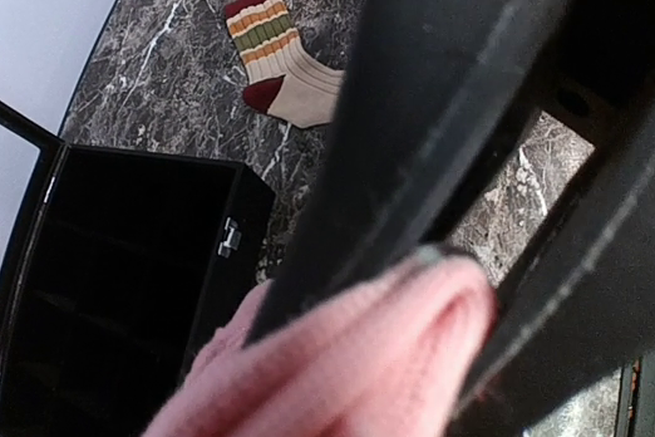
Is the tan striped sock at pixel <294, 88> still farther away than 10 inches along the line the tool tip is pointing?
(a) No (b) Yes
b
